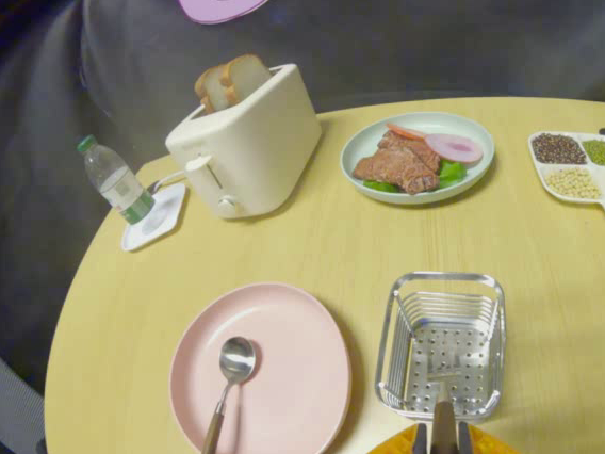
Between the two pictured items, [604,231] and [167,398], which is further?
[167,398]

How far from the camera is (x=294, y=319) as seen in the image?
342 millimetres

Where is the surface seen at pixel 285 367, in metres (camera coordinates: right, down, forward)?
(-0.024, 0.149, 0.313)

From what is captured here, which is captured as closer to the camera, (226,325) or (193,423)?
(193,423)

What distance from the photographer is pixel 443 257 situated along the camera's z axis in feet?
1.108

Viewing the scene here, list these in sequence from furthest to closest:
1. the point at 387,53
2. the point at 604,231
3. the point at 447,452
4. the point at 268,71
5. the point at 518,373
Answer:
the point at 387,53 > the point at 268,71 > the point at 604,231 > the point at 518,373 > the point at 447,452

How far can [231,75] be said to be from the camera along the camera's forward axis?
42.4cm

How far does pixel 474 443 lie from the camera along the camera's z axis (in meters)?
0.091

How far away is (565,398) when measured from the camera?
0.187m

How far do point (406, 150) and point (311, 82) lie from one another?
43.8 cm

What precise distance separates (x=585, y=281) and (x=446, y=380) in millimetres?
182

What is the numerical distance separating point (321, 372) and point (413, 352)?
0.088m

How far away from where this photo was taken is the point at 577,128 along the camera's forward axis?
41.7 centimetres

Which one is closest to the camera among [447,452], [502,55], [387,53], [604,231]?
[447,452]

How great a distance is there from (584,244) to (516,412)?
8.72 inches

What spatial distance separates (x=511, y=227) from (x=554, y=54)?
493 millimetres

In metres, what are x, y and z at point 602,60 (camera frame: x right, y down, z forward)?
(0.503, -0.433, 0.424)

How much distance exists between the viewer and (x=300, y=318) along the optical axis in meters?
0.338

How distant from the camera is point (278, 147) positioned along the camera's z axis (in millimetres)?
462

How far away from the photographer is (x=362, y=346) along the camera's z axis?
30.3 cm

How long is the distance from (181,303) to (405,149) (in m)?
0.365

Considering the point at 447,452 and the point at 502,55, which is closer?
the point at 447,452

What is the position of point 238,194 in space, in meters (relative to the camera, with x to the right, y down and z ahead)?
(-0.087, -0.050, 0.456)
